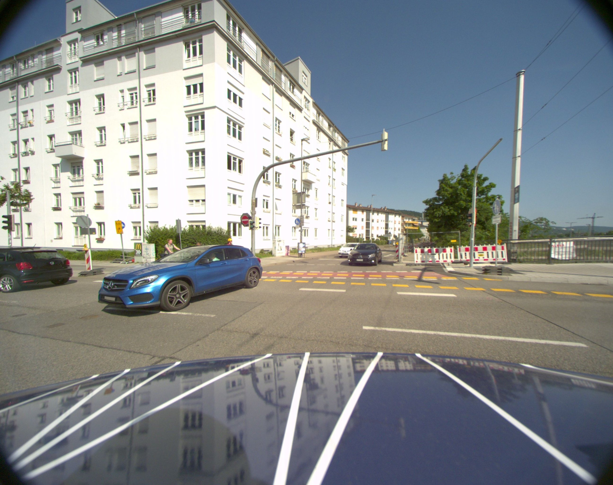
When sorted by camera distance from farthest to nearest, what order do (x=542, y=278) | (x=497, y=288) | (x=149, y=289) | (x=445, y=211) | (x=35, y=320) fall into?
1. (x=445, y=211)
2. (x=542, y=278)
3. (x=497, y=288)
4. (x=35, y=320)
5. (x=149, y=289)

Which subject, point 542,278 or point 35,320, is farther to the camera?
point 542,278

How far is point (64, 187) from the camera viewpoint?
20.6m

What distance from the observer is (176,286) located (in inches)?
204

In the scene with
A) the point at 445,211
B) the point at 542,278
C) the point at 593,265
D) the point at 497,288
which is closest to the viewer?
the point at 497,288

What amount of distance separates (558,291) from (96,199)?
30.8 meters

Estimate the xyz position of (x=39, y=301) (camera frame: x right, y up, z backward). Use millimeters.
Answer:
(-8066, -1707, -6464)

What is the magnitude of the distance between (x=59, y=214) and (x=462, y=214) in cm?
4377

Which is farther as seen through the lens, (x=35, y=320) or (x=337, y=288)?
(x=337, y=288)

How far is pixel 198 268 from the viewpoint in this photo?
17.9 ft

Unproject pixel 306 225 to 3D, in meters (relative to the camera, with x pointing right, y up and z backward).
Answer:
(-0.11, 2.58, -28.24)

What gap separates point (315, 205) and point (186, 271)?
2489cm

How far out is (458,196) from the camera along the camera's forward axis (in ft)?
83.7

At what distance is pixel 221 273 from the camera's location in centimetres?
609

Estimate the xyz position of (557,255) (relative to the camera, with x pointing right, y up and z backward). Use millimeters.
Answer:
(13367, -551, -11523)

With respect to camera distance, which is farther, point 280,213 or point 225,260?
point 280,213

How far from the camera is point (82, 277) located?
10.3 metres

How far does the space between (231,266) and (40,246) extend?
29337mm

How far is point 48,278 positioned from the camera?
7.70 m

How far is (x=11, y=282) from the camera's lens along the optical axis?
6.95 m

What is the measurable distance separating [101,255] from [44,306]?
1436cm

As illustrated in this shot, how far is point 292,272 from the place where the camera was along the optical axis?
11.9 m

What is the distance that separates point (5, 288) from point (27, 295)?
56 cm
